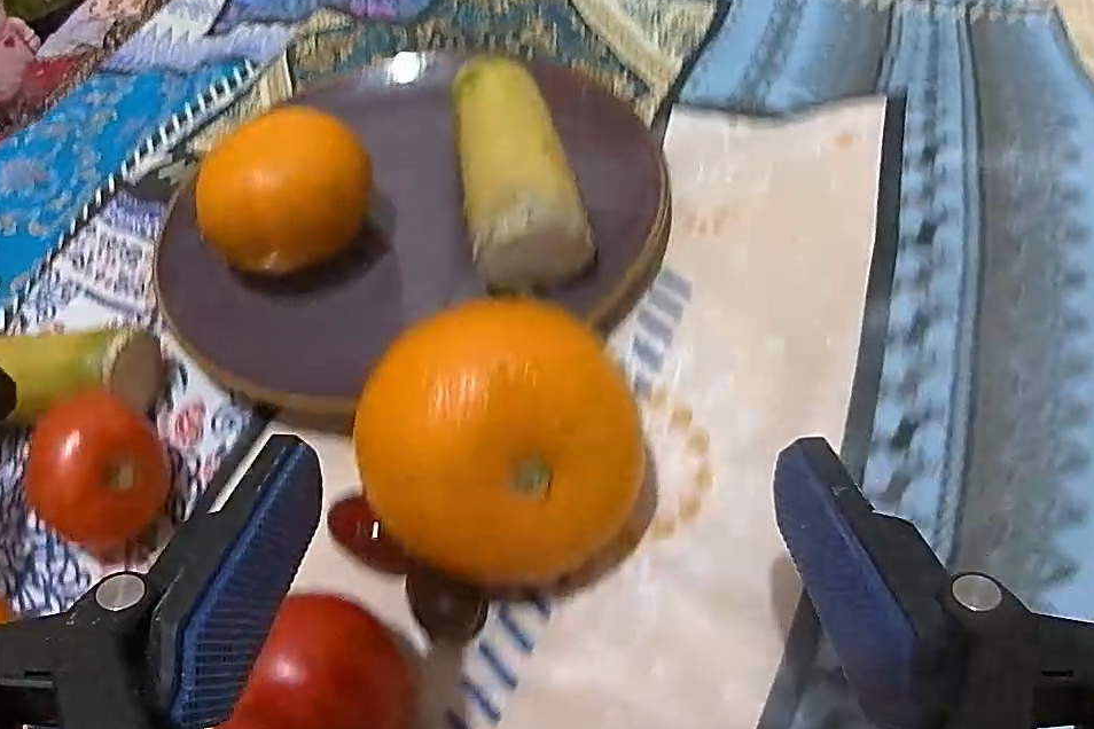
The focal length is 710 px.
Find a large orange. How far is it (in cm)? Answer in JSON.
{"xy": [497, 429], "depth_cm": 14.2}
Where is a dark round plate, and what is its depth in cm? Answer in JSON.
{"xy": [299, 341], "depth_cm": 22.3}
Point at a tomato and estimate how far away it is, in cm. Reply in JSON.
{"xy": [325, 713], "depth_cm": 12.2}
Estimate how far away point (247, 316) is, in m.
0.231
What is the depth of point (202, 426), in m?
0.211
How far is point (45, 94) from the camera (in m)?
0.764
